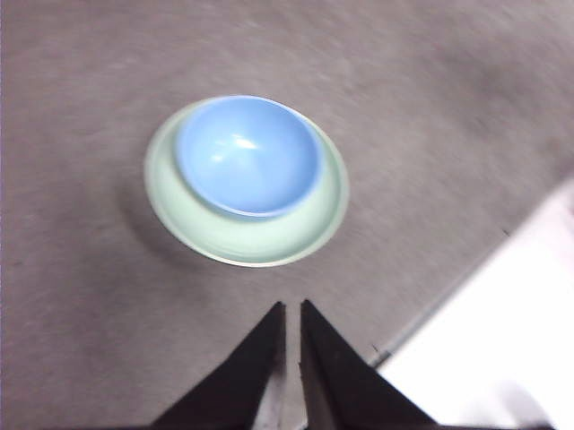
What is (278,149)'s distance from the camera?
1.462ft

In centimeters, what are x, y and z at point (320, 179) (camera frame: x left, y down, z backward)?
(-2.9, -3.9, -44.1)

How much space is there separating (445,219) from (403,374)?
0.182 metres

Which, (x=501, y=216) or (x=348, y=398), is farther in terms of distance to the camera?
(x=501, y=216)

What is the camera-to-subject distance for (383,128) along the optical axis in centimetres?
50.8

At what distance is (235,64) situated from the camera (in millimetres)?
508

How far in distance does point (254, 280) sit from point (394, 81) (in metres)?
0.339

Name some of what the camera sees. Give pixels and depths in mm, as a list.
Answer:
- plate (260, 246): 399 mm
- tabletop (81, 296): 353 mm
- bowl (247, 154): 442 mm

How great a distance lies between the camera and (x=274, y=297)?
0.386 metres

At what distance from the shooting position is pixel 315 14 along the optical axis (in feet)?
1.900

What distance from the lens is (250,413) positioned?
0.236ft

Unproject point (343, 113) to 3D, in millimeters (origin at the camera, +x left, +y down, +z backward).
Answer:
(-62, -127, -507)

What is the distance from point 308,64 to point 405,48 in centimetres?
15.5

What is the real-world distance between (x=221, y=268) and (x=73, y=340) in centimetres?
13.5

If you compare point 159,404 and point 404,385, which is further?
point 404,385

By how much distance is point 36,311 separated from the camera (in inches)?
13.41

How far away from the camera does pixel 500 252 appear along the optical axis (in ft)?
1.505

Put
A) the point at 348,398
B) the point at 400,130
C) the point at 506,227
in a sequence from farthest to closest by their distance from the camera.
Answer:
the point at 400,130 → the point at 506,227 → the point at 348,398
